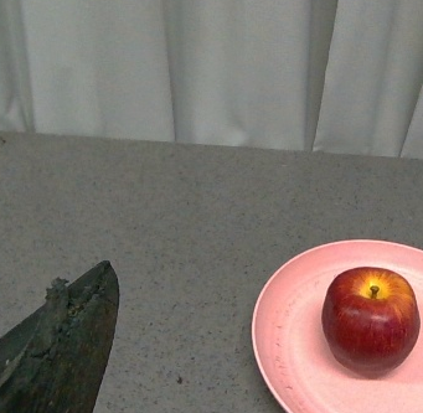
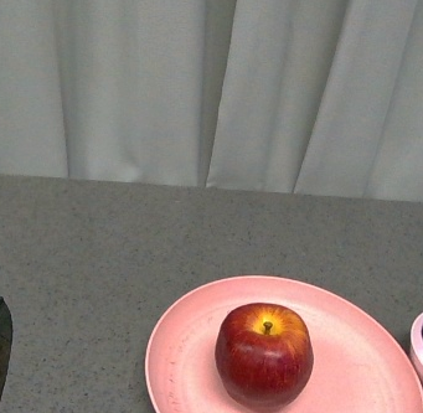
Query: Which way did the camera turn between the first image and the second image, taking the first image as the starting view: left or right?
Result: right
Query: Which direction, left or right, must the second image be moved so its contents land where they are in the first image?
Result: right
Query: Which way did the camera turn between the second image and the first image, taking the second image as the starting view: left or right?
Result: left
